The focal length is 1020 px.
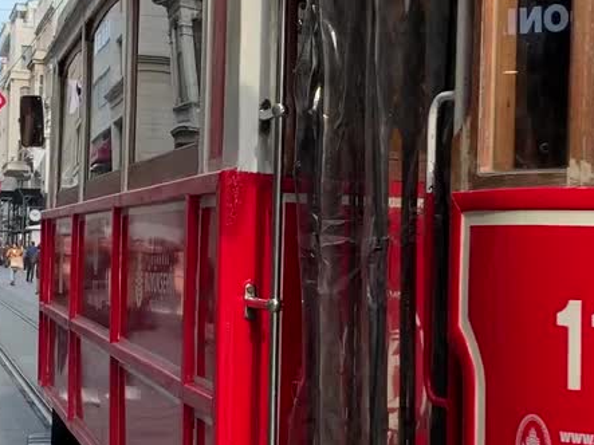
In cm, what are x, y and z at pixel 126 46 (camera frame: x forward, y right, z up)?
(408, -67, 70)

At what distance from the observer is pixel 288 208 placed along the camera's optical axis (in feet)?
8.80

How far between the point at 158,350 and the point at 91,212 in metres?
1.50

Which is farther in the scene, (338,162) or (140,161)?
(140,161)

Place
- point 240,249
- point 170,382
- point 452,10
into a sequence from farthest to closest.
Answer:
point 170,382, point 240,249, point 452,10

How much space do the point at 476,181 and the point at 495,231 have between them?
128 millimetres

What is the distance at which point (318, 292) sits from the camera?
2460 millimetres

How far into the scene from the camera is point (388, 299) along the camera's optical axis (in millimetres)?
2269

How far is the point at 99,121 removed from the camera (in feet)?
15.8

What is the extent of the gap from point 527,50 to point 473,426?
0.73 m

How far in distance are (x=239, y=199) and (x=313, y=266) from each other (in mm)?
287

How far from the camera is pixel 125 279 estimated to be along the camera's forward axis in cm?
399

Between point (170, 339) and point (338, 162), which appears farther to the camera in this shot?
point (170, 339)

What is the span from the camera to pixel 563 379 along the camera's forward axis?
174 centimetres

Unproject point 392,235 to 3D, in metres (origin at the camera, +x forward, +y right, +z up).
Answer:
(2.27, 0.21, -0.03)

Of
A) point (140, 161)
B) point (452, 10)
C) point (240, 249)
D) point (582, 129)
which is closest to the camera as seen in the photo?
point (582, 129)

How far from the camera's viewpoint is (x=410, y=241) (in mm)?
2231

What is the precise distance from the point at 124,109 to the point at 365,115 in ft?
6.44

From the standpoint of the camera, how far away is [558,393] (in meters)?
1.75

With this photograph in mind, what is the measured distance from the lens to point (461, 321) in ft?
6.41

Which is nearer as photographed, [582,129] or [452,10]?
[582,129]

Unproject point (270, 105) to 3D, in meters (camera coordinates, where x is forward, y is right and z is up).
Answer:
(2.64, -0.07, 0.30)

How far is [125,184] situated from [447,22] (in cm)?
209
